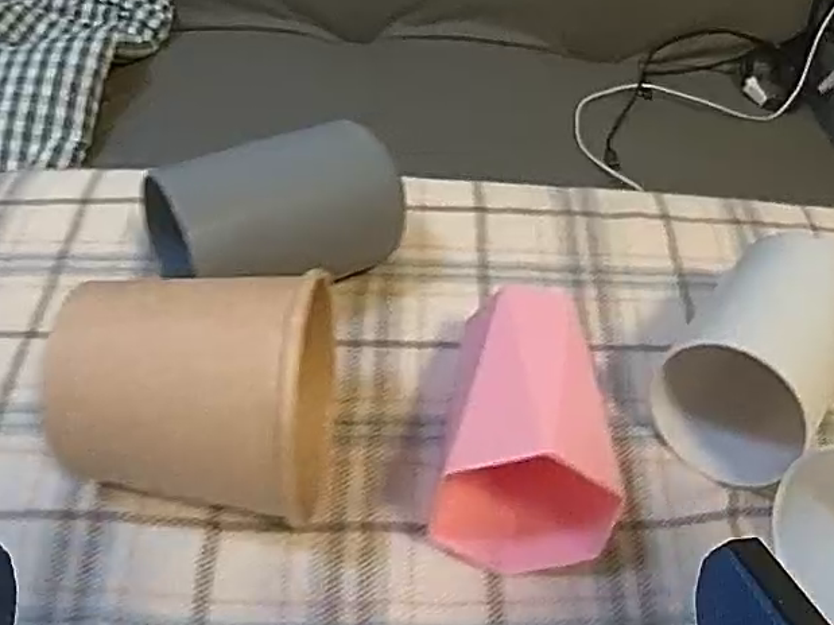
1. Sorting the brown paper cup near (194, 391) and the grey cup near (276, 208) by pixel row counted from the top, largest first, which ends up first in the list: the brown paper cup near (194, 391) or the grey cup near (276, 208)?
the brown paper cup
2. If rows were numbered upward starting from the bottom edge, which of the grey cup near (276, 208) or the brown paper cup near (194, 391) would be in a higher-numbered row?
the grey cup
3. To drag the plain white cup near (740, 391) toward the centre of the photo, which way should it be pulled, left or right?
left
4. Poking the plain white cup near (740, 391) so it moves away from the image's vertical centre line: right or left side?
left
